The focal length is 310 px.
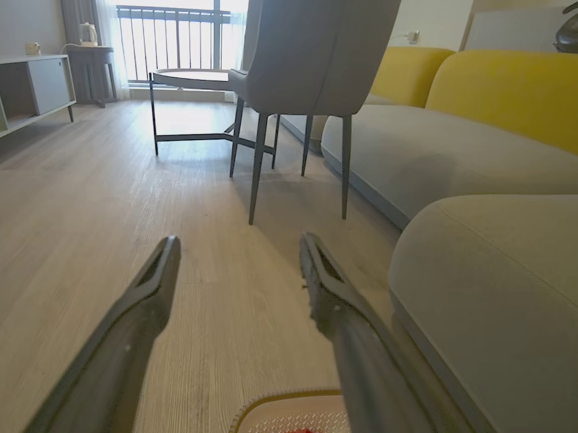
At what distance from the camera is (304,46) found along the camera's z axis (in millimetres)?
881

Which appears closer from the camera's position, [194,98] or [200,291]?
[200,291]

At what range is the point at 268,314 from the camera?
0.787 metres

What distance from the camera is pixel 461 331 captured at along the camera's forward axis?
1.845 feet

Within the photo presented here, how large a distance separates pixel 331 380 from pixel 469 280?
328mm

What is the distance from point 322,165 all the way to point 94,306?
140.7cm

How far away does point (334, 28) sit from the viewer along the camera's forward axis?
863 mm

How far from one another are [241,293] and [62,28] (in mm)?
3895

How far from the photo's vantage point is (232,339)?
27.74 inches

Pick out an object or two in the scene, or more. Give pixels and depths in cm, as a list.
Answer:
- laundry basket [274,404]: 45.2 cm
- small table [190,80]: 140.4 cm
- grey chair [315,47]: 88.8 cm

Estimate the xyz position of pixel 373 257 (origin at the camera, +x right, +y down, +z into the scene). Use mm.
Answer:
(276, 134, 1060)

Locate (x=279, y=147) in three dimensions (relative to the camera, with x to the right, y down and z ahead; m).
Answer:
(-0.067, -0.474, 2.077)

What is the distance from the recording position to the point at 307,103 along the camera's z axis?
1018 mm

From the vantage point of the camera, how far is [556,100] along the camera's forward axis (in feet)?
4.246

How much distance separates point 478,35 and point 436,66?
43.3cm

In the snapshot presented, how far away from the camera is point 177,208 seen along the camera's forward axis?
1.224 meters

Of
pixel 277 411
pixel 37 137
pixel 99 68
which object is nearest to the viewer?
pixel 277 411

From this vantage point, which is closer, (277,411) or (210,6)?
(277,411)
